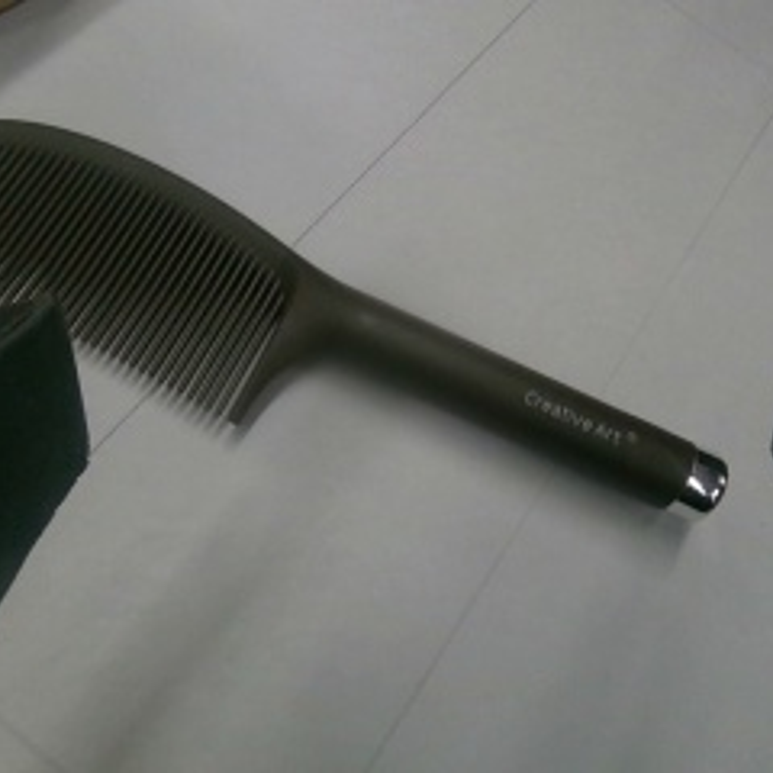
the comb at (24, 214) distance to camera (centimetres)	17.7
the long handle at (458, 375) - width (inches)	0.6
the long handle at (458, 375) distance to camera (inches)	6.6
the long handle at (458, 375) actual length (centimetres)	10.0
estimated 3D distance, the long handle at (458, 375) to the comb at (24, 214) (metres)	0.117
